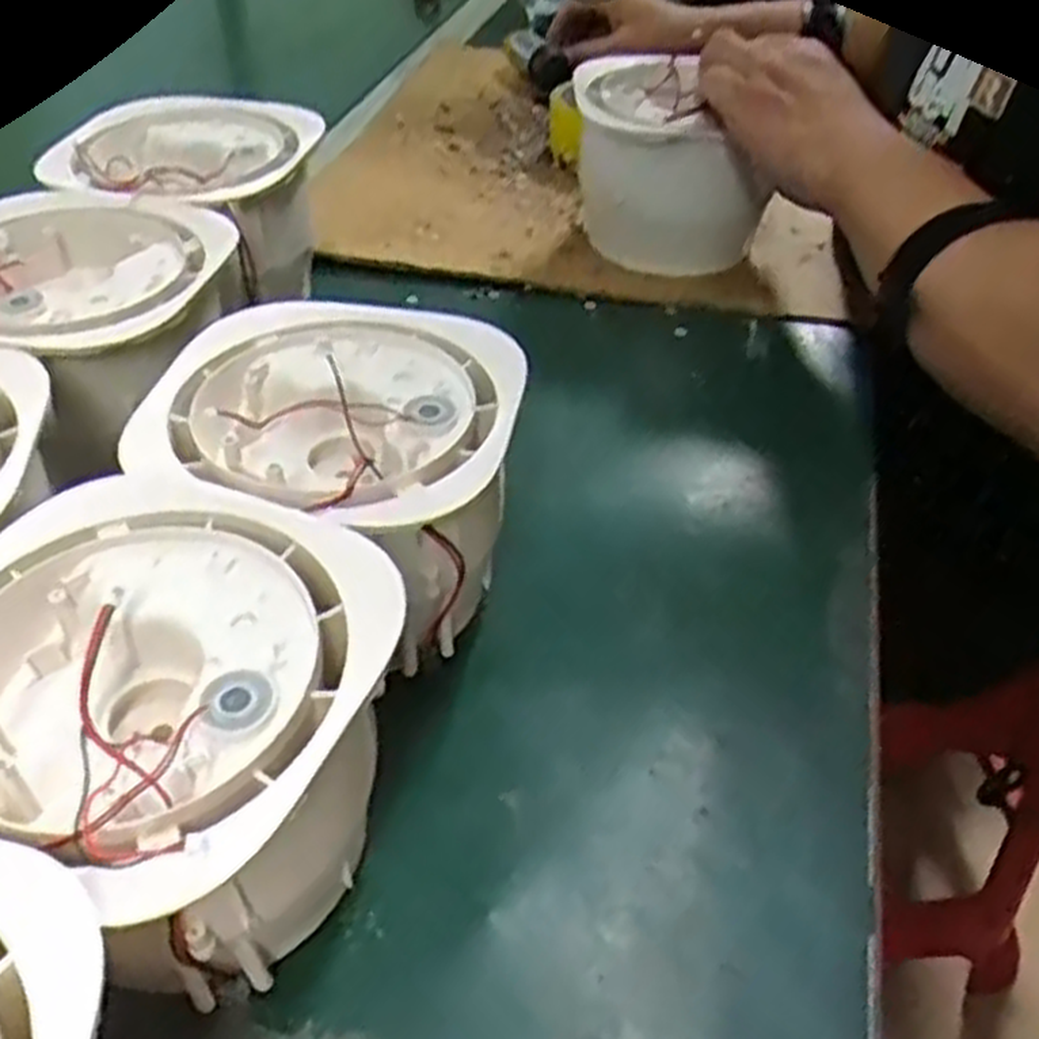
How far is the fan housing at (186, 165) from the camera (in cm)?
59.6
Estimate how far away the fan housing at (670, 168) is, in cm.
70.4
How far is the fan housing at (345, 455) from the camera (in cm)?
42.9
